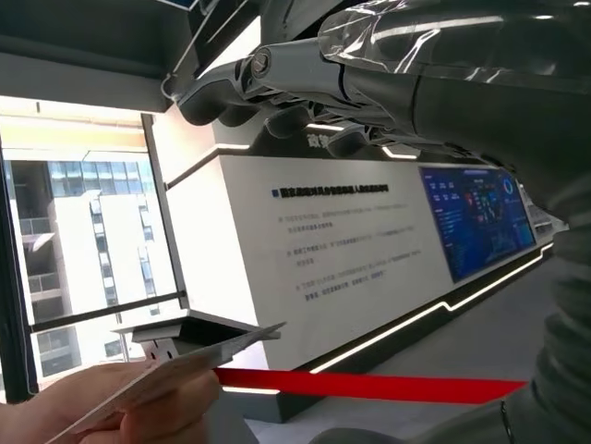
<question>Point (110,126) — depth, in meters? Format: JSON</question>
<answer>{"answer_m": 3.70}</answer>
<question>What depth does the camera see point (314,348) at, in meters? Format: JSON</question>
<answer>{"answer_m": 3.37}</answer>
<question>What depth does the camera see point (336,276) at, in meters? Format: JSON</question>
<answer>{"answer_m": 3.69}</answer>
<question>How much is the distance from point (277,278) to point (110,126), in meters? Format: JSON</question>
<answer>{"answer_m": 2.16}</answer>
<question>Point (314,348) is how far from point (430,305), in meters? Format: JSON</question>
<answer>{"answer_m": 1.86}</answer>
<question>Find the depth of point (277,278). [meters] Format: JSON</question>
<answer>{"answer_m": 3.25}</answer>
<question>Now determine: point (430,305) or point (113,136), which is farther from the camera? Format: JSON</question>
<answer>{"answer": "point (430,305)"}</answer>
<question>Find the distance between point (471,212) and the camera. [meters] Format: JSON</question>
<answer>{"answer_m": 5.57}</answer>
